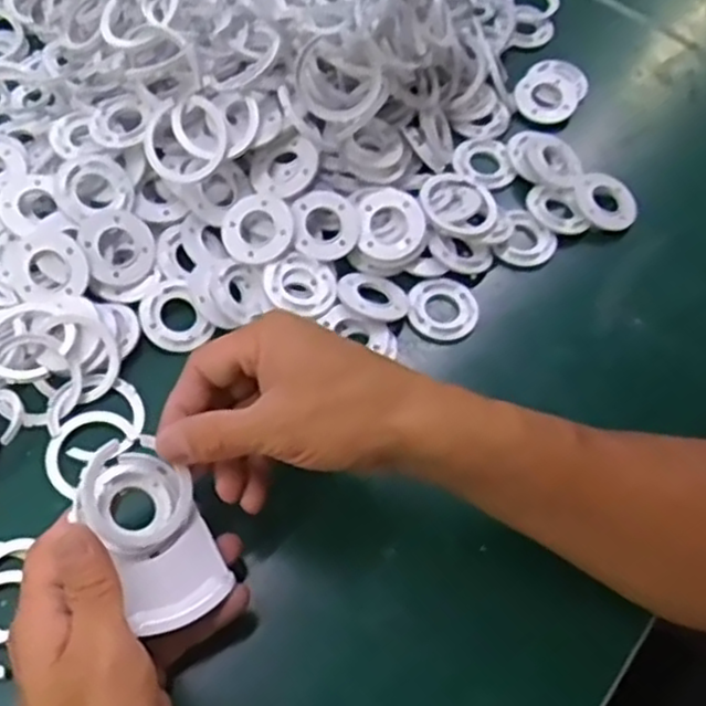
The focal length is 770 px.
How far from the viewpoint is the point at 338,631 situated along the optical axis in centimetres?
37.8

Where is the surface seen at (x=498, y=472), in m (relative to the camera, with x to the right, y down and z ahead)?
(0.065, 0.054, 0.343)

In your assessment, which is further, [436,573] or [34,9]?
[34,9]

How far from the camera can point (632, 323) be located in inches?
19.28

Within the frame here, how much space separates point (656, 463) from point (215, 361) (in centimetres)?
20.7

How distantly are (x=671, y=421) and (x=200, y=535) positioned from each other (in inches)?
11.83

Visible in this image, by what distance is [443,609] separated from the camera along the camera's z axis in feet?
1.279

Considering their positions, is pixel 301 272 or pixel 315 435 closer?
pixel 315 435

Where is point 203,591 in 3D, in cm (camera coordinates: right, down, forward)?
(-7.0, 11.2, 35.3)

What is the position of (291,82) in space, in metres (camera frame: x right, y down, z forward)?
(-0.037, -0.160, 0.471)

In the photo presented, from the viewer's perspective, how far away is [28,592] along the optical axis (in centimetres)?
31.8

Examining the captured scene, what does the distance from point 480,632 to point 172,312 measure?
0.832 ft

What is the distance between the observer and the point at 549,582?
0.390 m

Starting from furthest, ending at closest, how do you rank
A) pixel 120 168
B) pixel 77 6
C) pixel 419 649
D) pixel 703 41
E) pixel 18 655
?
pixel 703 41 → pixel 77 6 → pixel 120 168 → pixel 419 649 → pixel 18 655

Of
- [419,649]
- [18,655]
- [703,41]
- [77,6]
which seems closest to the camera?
[18,655]

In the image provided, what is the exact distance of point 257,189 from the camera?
0.483 m

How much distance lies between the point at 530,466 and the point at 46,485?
253 mm

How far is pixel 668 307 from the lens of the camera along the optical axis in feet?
1.624

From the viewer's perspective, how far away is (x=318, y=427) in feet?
1.090

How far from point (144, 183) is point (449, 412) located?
258 millimetres

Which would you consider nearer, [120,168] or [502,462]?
[502,462]

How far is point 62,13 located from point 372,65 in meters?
0.218

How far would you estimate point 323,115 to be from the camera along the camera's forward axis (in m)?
0.484
